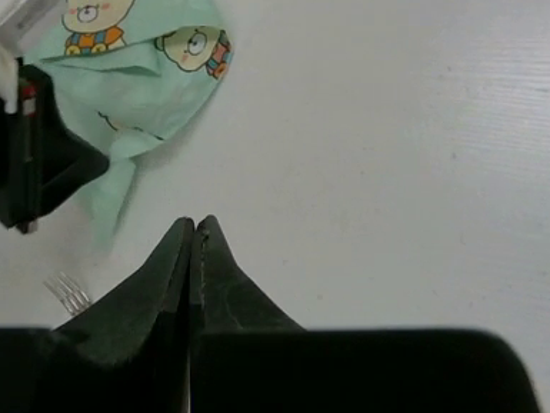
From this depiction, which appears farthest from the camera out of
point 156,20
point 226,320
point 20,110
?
point 156,20

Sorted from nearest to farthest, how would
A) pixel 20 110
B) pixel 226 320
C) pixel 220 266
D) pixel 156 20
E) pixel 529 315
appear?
pixel 226 320
pixel 220 266
pixel 20 110
pixel 529 315
pixel 156 20

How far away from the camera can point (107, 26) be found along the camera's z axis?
47.3 centimetres

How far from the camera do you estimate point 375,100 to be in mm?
391

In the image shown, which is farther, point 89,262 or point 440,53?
point 89,262

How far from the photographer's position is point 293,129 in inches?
16.18

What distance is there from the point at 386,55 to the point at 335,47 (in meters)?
0.037

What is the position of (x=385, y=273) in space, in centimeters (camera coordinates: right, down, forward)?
(7.1, 4.3, 38.4)

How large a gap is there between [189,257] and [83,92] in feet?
1.367

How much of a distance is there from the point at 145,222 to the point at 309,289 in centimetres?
14.5

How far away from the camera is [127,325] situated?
0.079 m

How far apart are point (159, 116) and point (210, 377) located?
43.6 cm

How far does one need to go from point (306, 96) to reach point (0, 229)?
31.4cm

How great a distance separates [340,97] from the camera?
1.309 feet

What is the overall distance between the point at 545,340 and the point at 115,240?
313mm

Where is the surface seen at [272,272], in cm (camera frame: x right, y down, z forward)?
(-0.3, 4.6, 41.2)

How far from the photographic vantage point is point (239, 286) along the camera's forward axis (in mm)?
98

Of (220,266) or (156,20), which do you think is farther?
(156,20)

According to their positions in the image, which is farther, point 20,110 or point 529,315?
point 529,315

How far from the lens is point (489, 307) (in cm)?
36.2

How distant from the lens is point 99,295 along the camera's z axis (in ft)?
1.530

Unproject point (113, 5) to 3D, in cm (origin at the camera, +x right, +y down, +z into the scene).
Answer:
(-14.3, -17.8, 47.5)

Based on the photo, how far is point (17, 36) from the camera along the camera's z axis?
0.845ft
